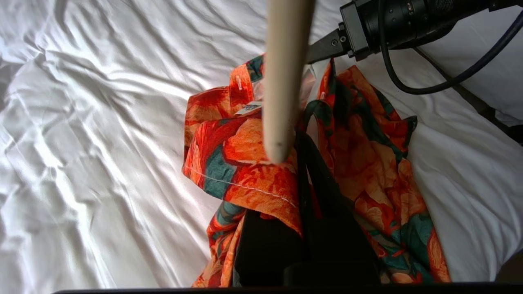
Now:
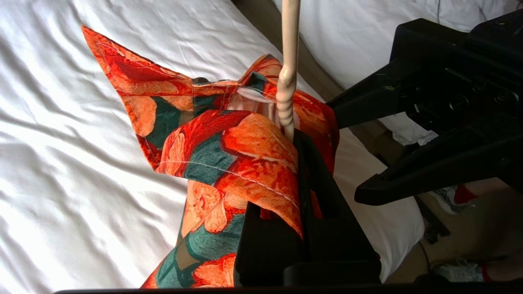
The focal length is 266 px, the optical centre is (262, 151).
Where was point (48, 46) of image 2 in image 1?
[173, 14]
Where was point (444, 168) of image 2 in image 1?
moved
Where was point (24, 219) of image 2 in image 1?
[168, 157]
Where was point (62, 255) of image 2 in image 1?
[198, 189]
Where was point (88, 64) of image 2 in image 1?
[206, 28]
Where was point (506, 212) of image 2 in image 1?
out of view
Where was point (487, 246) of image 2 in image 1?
out of view
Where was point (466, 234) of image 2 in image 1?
out of view
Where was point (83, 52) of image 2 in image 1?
[201, 18]
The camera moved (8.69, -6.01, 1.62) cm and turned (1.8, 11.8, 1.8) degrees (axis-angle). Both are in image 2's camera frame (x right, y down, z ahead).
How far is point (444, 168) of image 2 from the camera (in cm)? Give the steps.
Match in image 1: it moved, so can't triangulate
Depth: about 11.8 cm
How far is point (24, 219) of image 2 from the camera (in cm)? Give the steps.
Match in image 1: (168, 157)
Lens distortion: small
With the camera's turn undone = (168, 157) rotated by (-1.8, -11.8, -1.8) degrees = (101, 171)
Shift in x = 101 - 24 = 77 px
Pixels from centre = 101 - 262 = -161 px
Depth = (focal length * move right - pixels from centre * move ahead) / shift = (266 * 8.69 - (-161) * 1.62) / 77 = (2311.54 - (-260.82)) / 77 = 2572.36 / 77 = 33.4 cm
